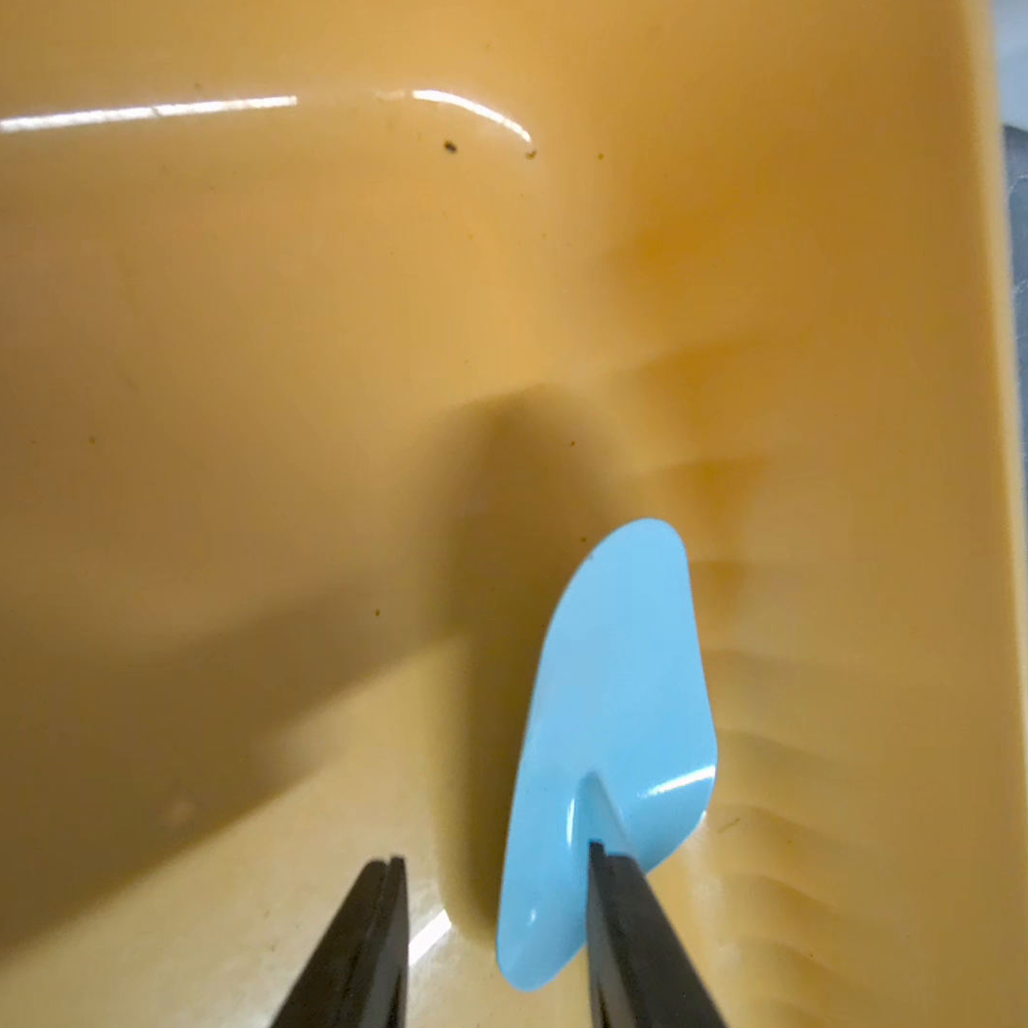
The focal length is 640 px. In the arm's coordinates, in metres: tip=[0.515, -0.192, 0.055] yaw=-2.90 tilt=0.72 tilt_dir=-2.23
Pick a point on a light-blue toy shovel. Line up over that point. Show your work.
Light-blue toy shovel: pixel (620, 698)
Going straight down, the gripper lands at: (398, 823)
Gap right in the picture ≈ 0.047 m
Gap up in the picture ≈ 0.017 m
Picture right, in the arm's axes = (cos(yaw), sin(yaw)) = (cos(-2.90), sin(-2.90)) = (-0.971, -0.239)
Picture up, in the arm's axes = (-sin(yaw), cos(yaw)) = (0.239, -0.971)
Move = gap right × picture right + gap up × picture up = 0.047 × (-0.971, -0.239) + 0.017 × (0.239, -0.971) = (-0.042, -0.028) m
New position = tip + move = (0.515, -0.192) + (-0.042, -0.028) = (0.473, -0.220) m
Distance to move = √((-0.042)² + (-0.028)²) = 0.050 m
Already lined up (within 0.02 m)? 0.050 ≥ 0.02, so no
